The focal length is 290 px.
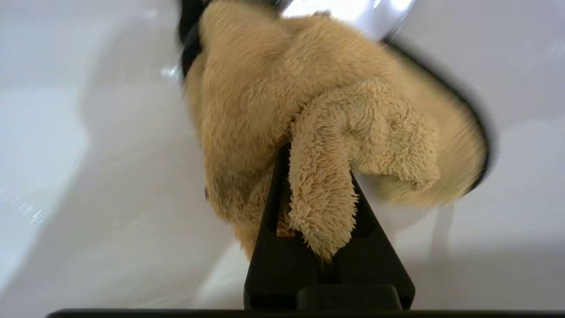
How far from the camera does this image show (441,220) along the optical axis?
0.190 metres

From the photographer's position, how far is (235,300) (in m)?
0.173

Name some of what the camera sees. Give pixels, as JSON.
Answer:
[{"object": "mustard-yellow towel", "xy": [282, 88]}]
